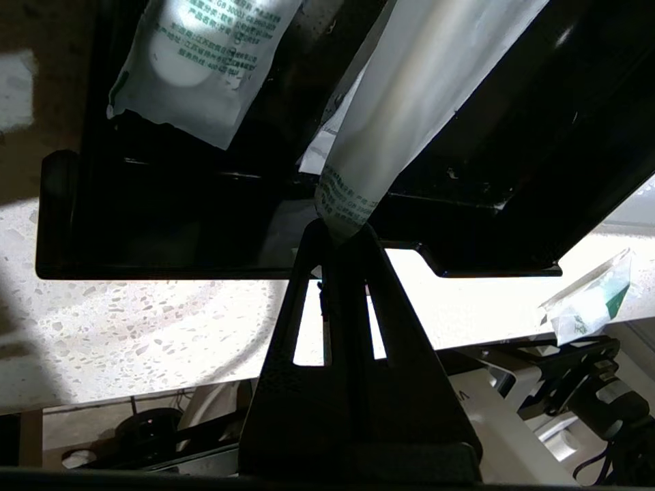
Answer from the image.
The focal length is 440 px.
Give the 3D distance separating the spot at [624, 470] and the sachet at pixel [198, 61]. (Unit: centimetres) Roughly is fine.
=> 77 centimetres
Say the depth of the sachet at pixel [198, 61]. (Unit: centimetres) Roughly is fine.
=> 10 centimetres
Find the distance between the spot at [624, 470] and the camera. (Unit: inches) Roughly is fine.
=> 25 inches
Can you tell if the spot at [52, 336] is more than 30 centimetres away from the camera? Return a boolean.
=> false
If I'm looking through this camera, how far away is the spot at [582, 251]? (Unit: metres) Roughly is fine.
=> 0.34 metres
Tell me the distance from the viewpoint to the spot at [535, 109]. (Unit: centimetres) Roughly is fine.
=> 19 centimetres
